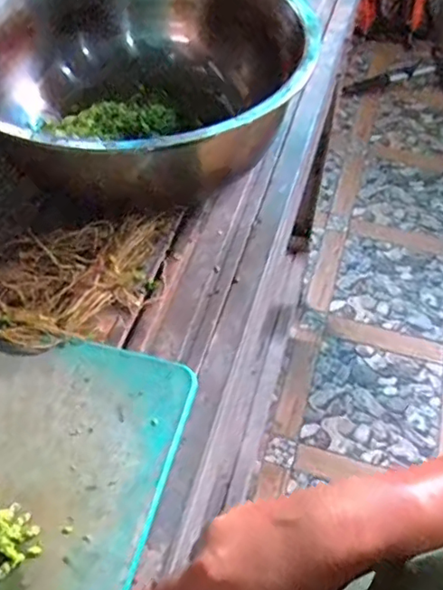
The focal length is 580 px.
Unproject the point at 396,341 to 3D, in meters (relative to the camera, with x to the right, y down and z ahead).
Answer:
(0.506, 0.134, 1.673)

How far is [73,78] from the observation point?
0.678 metres

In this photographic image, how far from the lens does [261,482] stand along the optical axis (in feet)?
4.423

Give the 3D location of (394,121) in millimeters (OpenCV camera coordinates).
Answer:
(714, -714, 2360)

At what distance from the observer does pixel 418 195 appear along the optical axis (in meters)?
2.080

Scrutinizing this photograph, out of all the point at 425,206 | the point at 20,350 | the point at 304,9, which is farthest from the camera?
the point at 425,206

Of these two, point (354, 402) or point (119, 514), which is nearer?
point (119, 514)

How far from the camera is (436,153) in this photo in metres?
2.243

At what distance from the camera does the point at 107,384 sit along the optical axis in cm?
49.2

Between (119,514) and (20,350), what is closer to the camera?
(119,514)

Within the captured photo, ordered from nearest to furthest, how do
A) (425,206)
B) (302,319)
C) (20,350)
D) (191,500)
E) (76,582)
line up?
1. (76,582)
2. (191,500)
3. (20,350)
4. (302,319)
5. (425,206)

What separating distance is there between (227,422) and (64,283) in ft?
2.432

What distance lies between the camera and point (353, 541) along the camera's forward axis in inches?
12.37

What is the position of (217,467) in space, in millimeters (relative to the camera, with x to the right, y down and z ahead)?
(-8, 343, 1158)

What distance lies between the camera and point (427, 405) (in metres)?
1.551

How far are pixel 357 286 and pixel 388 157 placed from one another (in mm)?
700

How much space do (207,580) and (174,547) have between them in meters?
0.116

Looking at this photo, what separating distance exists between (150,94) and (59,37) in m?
0.121

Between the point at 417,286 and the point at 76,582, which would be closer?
the point at 76,582

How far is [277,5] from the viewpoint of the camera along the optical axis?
64.5 cm

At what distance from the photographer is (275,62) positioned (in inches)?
25.65

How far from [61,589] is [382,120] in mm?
2284

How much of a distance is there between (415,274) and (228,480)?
1.007m
